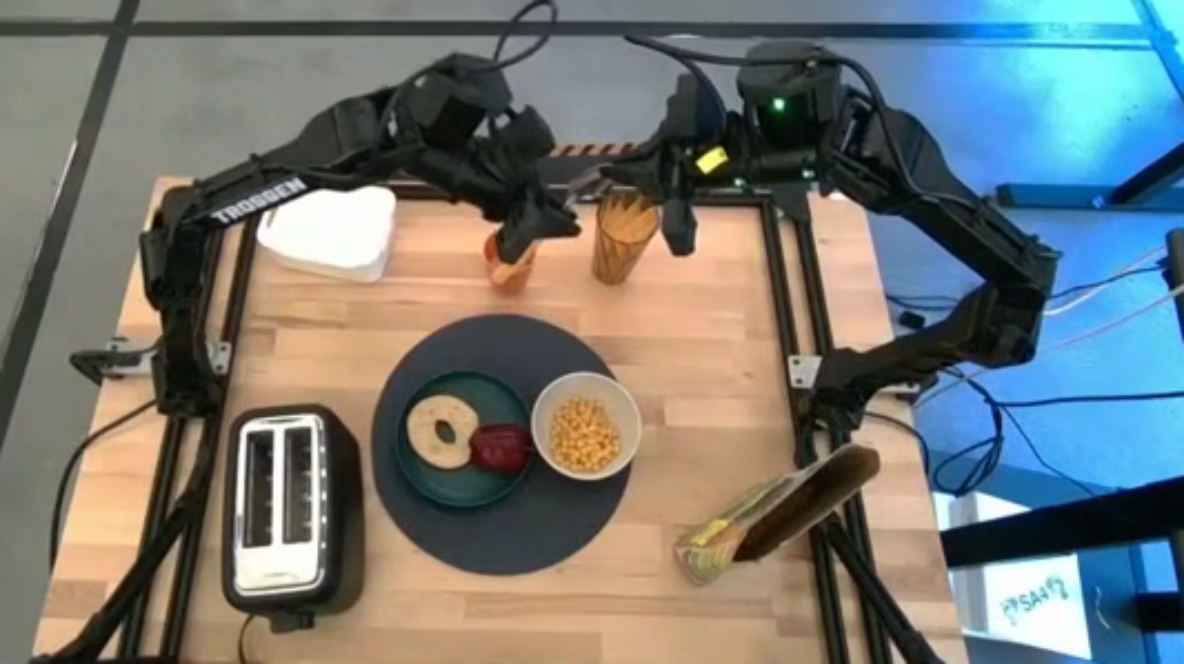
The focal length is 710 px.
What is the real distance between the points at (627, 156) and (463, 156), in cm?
16.3
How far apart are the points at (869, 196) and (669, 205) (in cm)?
16.1
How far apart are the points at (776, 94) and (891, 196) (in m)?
0.137
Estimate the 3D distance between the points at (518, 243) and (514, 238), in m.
0.007
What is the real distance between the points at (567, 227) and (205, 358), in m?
0.513
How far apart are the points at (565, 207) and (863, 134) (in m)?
0.291
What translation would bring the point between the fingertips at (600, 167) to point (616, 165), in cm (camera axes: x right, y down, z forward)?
1.3, 0.1, -1.7
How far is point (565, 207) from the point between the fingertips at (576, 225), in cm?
2.2
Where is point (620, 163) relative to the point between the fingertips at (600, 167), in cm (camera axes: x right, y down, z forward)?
1.7, -0.1, -1.9
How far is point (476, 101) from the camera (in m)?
0.608
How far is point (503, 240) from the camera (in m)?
0.660
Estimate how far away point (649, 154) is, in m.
0.692
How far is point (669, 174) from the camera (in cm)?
66.5
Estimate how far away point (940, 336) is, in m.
0.760
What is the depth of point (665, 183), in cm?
66.3
